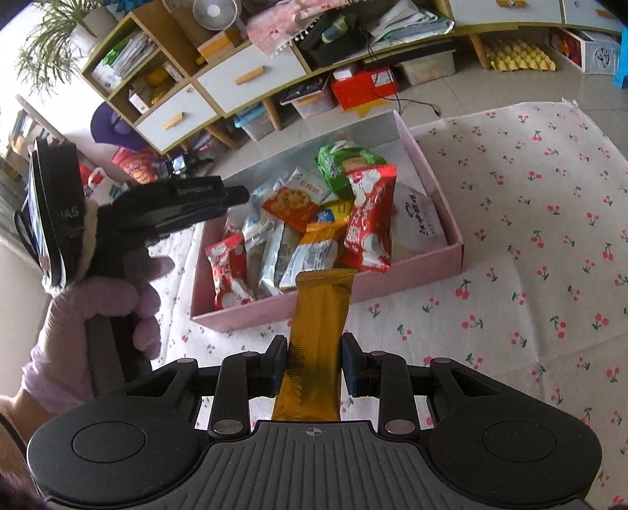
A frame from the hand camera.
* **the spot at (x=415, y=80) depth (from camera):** 85.5 cm
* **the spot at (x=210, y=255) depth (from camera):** 29.2 cm
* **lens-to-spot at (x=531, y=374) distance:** 15.8 cm
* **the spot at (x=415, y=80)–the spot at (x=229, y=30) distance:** 69.0 cm
